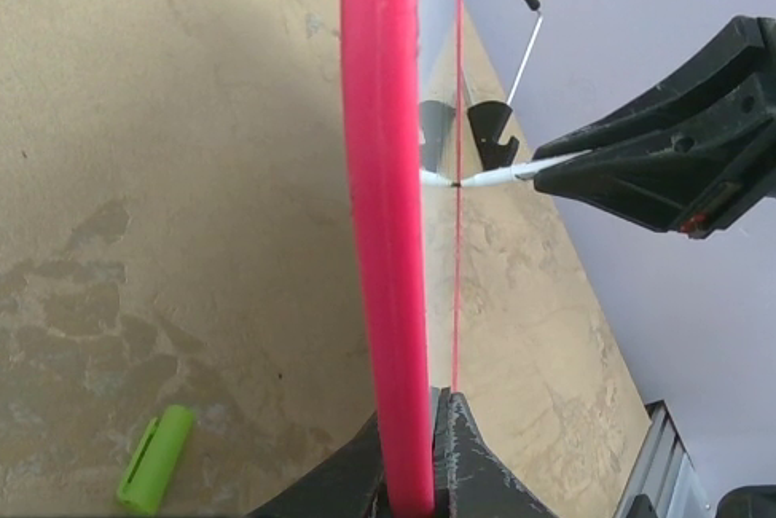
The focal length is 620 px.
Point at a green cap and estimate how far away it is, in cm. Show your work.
Location: (155, 458)
Edges: (135, 449), (174, 466)
Size in pixels = sqrt((174 - 135)^2 + (466 - 449)^2) = 43 px
Physical size ≈ 1.5 cm
Distance = focal length * physical size / size in pixels = 620 * 1.5 / 43 = 21.6 cm
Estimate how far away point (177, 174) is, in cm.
28.7
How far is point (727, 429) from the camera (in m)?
0.746
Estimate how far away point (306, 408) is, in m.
0.300
